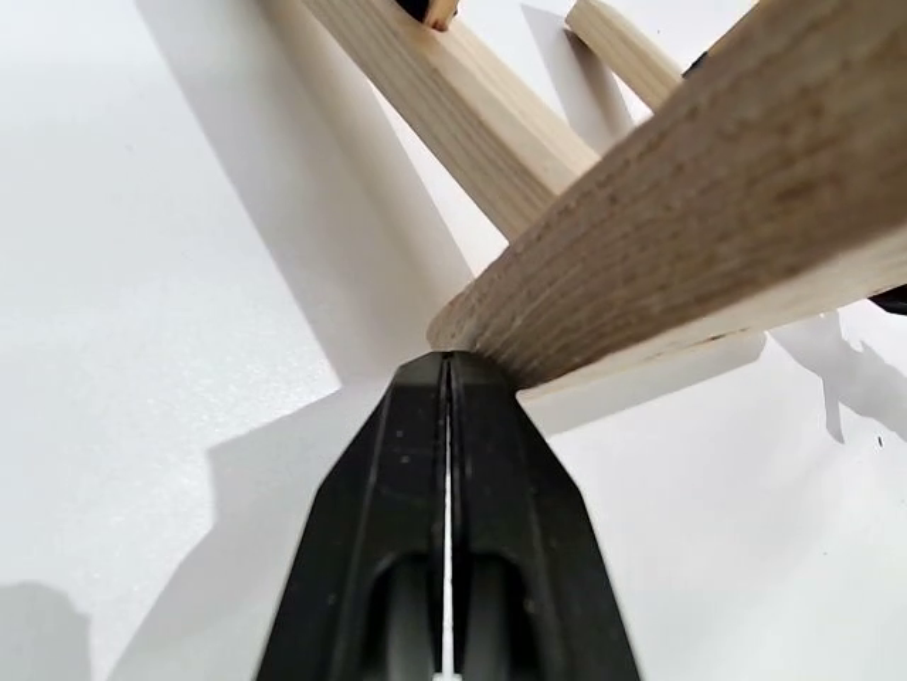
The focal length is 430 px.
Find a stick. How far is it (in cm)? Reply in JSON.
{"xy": [508, 149], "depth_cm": 10.5}
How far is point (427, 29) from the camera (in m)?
0.120
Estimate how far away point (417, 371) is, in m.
0.084
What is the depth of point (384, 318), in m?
0.138
